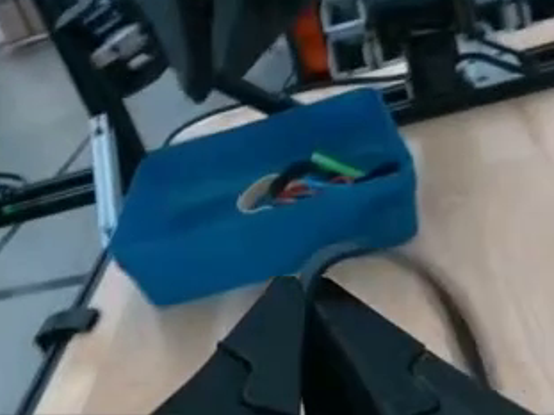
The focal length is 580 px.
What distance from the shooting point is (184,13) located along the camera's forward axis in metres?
0.253

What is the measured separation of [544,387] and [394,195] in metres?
0.164

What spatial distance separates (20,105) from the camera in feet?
13.873

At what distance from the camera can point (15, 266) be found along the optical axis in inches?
95.41

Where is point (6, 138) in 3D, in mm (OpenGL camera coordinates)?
(-1797, 461, -3710)

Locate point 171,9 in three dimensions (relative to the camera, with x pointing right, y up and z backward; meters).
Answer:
(-0.047, 0.087, -0.251)

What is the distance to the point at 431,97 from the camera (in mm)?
611

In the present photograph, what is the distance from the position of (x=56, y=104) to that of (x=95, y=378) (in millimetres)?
3908

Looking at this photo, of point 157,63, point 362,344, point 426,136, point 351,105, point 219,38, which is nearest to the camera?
point 362,344

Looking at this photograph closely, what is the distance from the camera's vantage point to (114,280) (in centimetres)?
54.1

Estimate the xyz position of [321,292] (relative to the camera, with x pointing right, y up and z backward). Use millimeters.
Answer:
(7, -14, -98)

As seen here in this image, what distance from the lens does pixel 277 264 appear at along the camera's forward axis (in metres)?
0.459

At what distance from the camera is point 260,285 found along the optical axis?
46.5cm

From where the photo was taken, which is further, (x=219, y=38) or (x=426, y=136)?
(x=426, y=136)

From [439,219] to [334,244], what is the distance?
88 mm

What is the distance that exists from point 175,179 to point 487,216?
12.22 inches

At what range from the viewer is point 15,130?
3.779 m

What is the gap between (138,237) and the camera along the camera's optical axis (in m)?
0.504

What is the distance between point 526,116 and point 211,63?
404mm

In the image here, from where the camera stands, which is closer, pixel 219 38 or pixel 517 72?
pixel 219 38

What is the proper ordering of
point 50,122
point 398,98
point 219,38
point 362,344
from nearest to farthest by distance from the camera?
point 362,344 → point 219,38 → point 398,98 → point 50,122

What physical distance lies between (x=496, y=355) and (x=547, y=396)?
3.7 cm

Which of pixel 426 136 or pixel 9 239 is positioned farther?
pixel 9 239
